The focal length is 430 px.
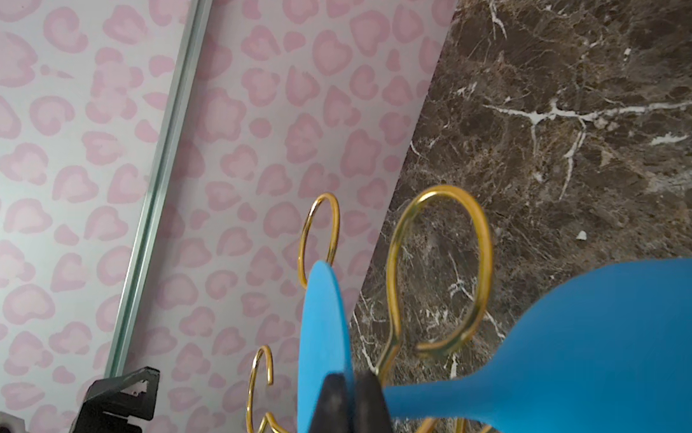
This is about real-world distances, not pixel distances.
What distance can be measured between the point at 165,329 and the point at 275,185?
321 millimetres

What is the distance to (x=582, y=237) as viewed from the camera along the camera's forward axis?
0.43 metres

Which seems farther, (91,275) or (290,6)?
(91,275)

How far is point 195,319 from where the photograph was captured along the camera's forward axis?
32.85 inches

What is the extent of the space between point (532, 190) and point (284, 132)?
16.76 inches

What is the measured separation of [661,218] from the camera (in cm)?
36.2

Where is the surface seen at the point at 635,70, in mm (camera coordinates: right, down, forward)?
(276, -131, 393)

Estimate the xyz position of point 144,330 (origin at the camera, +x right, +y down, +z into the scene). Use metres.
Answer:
(-0.365, 0.187, 0.810)

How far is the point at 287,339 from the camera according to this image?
915 mm

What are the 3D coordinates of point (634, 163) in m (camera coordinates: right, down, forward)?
(0.262, -0.046, 0.386)

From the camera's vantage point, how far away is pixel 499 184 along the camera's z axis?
0.54 metres

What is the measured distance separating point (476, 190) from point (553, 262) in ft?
0.48

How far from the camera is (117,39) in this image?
609mm

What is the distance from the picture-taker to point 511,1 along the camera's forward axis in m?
0.56

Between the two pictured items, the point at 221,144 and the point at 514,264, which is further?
the point at 221,144

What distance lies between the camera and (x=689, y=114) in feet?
1.14

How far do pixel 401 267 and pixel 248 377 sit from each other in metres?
0.42

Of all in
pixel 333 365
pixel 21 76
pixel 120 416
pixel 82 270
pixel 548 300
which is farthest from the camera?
pixel 82 270

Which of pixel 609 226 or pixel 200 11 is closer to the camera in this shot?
pixel 609 226

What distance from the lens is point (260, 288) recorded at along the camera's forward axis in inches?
33.49

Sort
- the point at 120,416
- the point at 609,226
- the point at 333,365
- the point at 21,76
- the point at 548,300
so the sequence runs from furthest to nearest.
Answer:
the point at 21,76 > the point at 120,416 > the point at 609,226 > the point at 548,300 > the point at 333,365

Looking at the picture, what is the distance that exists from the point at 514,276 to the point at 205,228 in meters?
0.52

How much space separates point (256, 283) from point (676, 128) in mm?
690
